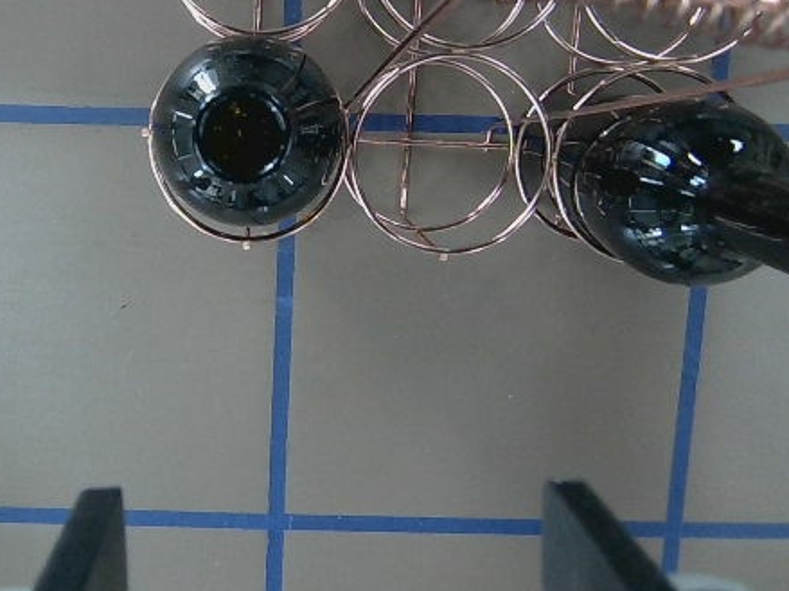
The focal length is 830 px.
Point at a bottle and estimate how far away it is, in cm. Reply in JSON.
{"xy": [685, 189], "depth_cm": 29.0}
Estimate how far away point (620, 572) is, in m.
0.116
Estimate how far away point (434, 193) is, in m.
0.469
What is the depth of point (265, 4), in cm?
45.6
